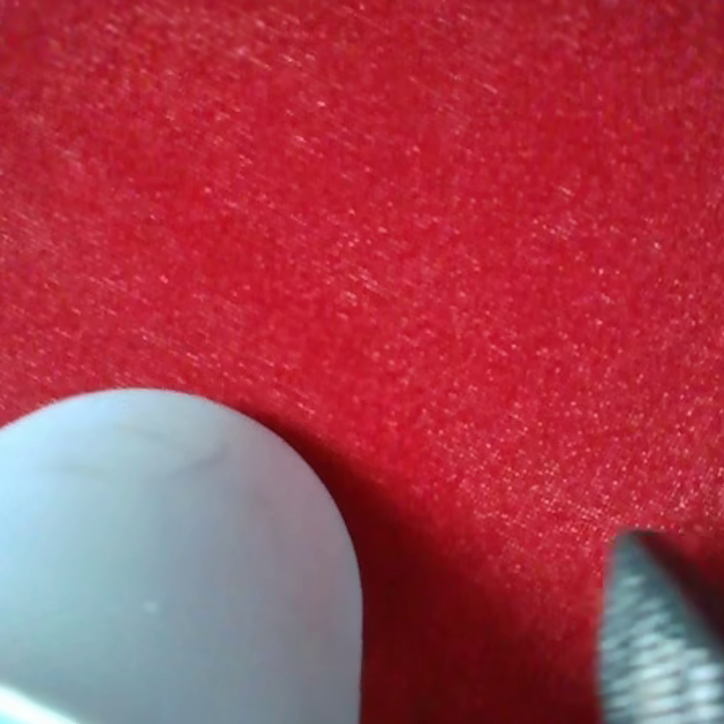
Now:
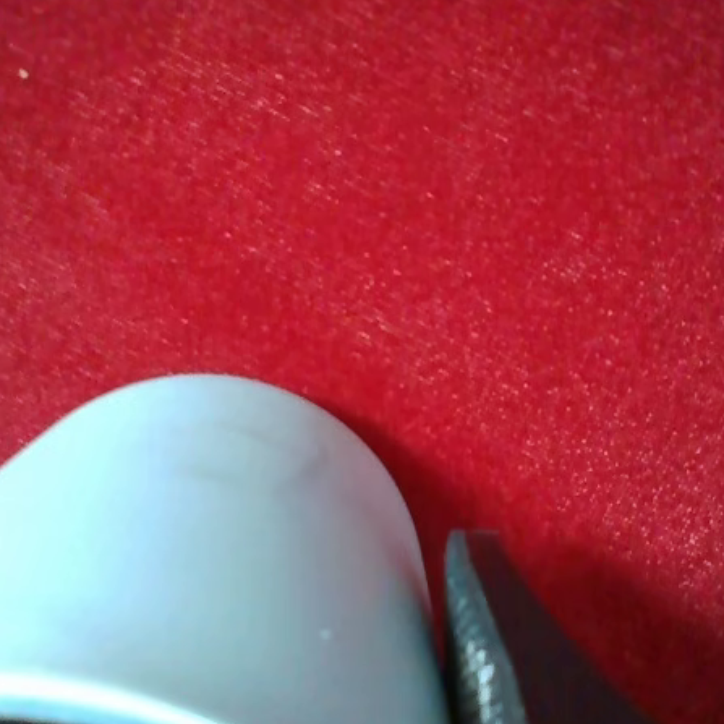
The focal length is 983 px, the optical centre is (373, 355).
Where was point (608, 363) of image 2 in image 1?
[598, 323]
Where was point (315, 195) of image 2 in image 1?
[297, 148]
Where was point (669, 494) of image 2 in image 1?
[659, 457]
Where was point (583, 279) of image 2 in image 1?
[574, 236]
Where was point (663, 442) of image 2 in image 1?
[654, 404]
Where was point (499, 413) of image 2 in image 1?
[487, 375]
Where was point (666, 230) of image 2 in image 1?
[660, 185]
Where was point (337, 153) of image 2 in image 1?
[321, 104]
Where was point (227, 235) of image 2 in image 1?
[207, 190]
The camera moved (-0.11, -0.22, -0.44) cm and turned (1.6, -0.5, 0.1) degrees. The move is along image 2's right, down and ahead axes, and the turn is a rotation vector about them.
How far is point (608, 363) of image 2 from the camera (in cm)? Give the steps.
In image 1: (598, 323)
Lens distortion: small
Without the rotation = (598, 323) rotated by (-1.6, 0.5, -0.1) degrees = (607, 350)
Parallax in y = 350 − 363 = -13 px
Pixels from centre = 350 − 355 = -5 px
Depth = (focal length × move down − pixels from centre × move ahead) / parallax = (983 × (-0.22) − (-5) × (-0.44)) / (-13) = (-216.26 − 2.2) / (-13) = -218.46 / (-13) = 16.8 cm
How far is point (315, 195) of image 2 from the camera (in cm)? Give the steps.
In image 1: (297, 148)
Lens distortion: small
Without the rotation = (297, 148) rotated by (-1.6, 0.5, -0.1) degrees = (306, 177)
Parallax in y = 177 − 195 = -18 px
Pixels from centre = 177 − 355 = -178 px
Depth = (focal length × move down − pixels from centre × move ahead) / parallax = (983 × (-0.22) − (-178) × (-0.44)) / (-18) = (-216.26 − 78.32) / (-18) = -294.58 / (-18) = 16.4 cm
